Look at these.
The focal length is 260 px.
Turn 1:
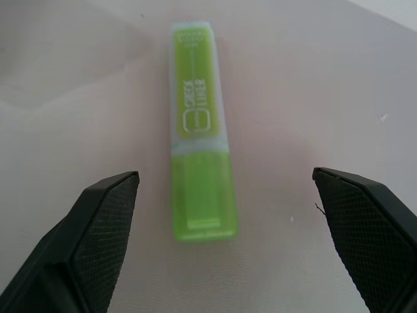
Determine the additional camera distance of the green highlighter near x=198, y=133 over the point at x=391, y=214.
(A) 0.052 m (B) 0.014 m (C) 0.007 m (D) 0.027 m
A
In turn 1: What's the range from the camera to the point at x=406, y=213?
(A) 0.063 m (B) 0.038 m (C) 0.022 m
A
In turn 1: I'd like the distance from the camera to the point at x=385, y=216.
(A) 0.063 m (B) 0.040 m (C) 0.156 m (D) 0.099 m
A
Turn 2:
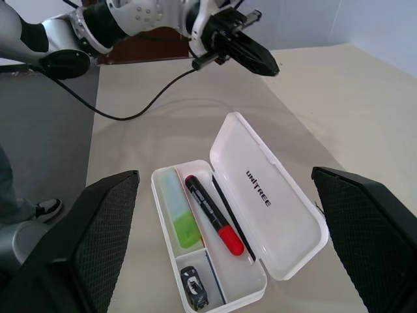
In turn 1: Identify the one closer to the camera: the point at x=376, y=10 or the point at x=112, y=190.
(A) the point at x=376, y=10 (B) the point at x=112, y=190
B
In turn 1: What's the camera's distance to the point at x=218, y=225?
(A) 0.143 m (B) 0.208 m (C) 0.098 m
C
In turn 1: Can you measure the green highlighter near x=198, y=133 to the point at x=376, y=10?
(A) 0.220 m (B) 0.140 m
B
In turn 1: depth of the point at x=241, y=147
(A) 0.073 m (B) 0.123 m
B
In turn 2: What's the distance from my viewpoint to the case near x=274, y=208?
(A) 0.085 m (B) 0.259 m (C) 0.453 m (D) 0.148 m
B
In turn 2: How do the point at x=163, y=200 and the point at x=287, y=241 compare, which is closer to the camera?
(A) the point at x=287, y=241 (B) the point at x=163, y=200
A
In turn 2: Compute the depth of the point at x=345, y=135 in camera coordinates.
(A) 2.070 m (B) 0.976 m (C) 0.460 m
C
